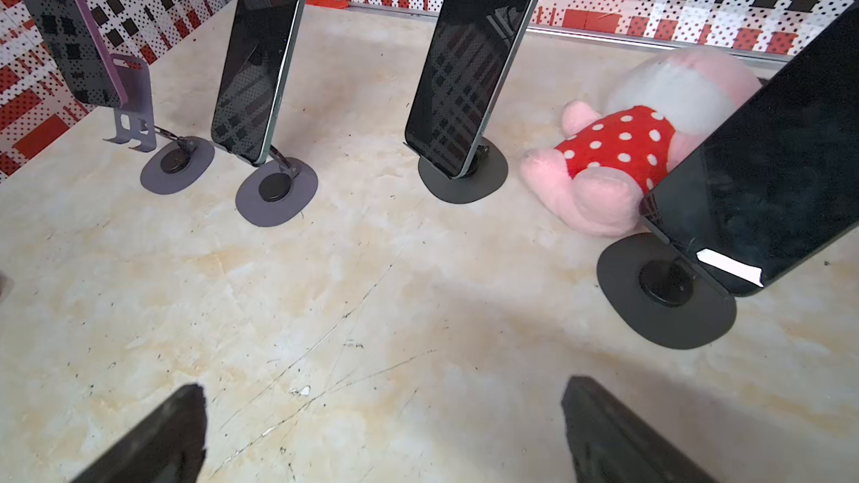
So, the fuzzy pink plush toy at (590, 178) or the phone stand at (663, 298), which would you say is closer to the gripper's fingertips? fuzzy pink plush toy
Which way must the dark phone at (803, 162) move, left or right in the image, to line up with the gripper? left
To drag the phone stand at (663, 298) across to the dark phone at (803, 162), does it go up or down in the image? up
